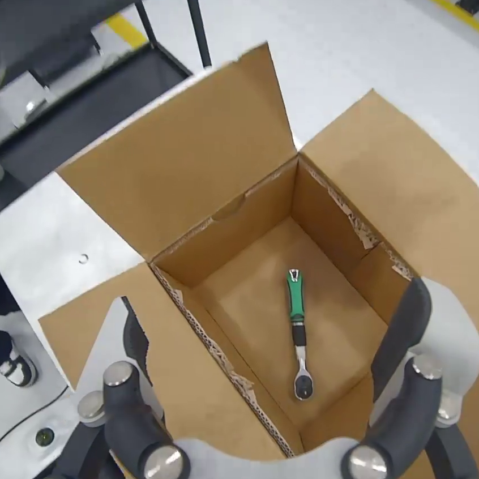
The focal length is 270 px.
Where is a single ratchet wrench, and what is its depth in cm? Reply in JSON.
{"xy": [296, 332], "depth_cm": 42.5}
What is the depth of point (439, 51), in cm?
141.8
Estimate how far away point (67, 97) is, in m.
0.854
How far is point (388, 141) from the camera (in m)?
0.319
